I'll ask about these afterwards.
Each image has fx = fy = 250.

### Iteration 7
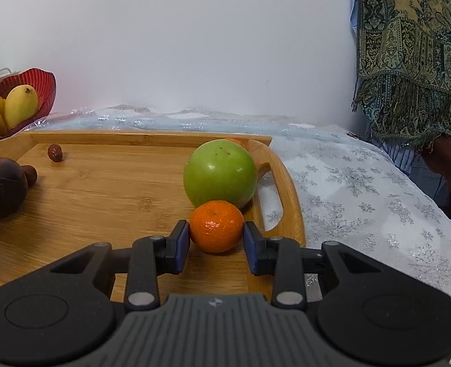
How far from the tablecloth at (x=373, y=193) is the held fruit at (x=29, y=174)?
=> Looks like 38.5cm.
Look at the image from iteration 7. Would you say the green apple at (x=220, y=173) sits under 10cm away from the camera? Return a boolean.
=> False

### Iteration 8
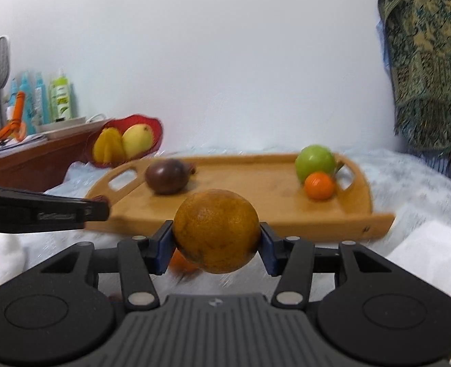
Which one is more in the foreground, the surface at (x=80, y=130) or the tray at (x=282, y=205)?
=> Going with the tray at (x=282, y=205).

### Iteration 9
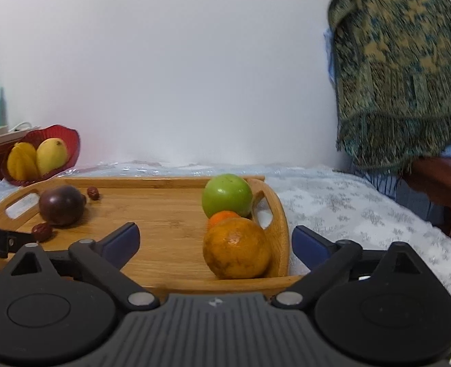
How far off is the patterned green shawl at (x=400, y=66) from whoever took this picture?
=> Estimated at 54.7cm.
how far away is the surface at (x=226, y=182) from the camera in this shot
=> Looks like 27.8cm.
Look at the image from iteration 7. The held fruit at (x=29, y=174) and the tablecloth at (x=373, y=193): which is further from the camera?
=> The tablecloth is further.
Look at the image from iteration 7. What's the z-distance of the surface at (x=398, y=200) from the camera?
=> I'd estimate 25.5cm.
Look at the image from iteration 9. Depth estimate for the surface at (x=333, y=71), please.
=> Looks like 62.8cm.
